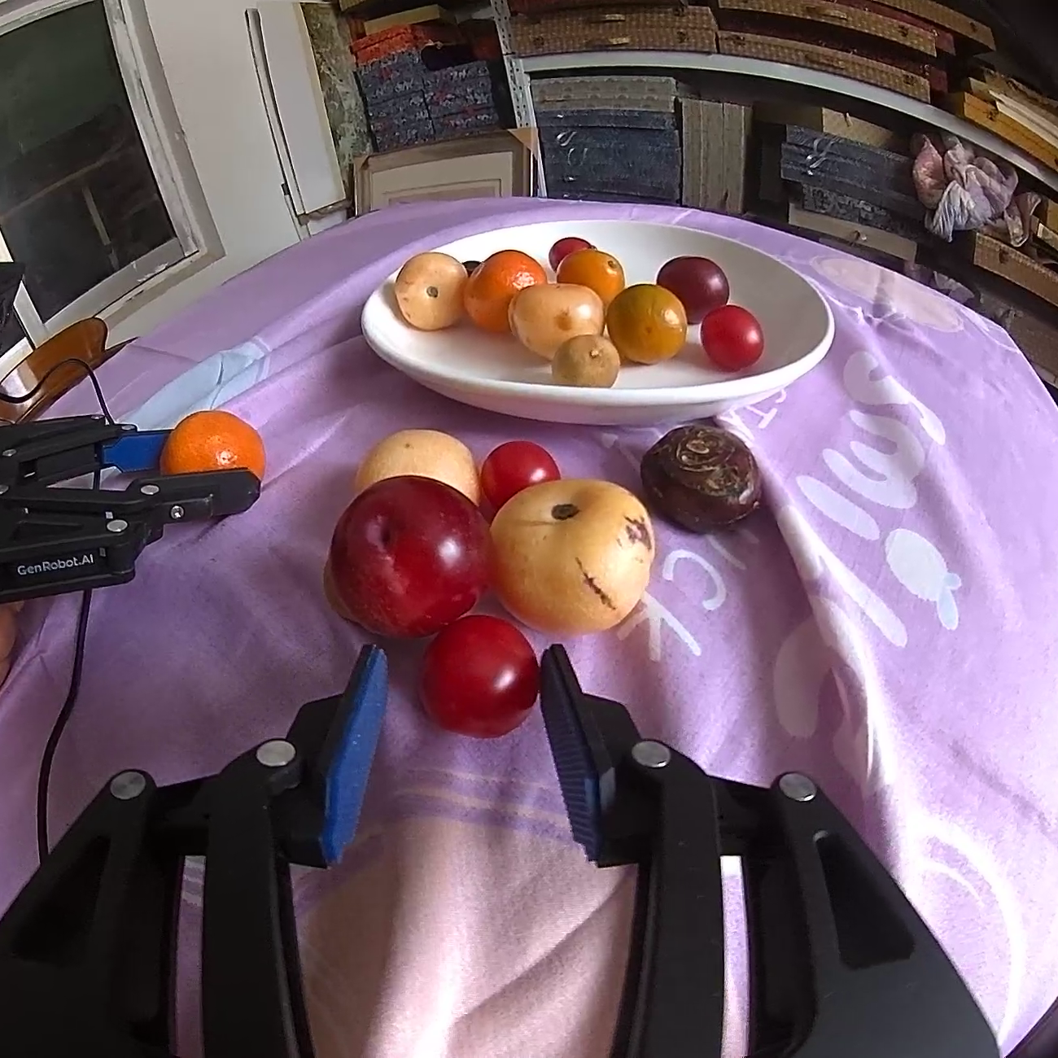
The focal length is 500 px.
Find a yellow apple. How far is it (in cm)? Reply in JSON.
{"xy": [570, 554], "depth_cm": 12.1}
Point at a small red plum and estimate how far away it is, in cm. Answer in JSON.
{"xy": [480, 676], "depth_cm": 11.4}
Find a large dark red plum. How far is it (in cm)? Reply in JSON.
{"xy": [407, 554], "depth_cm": 11.2}
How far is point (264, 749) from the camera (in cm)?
7.8
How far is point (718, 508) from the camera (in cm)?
14.5
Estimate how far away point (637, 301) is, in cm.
19.5
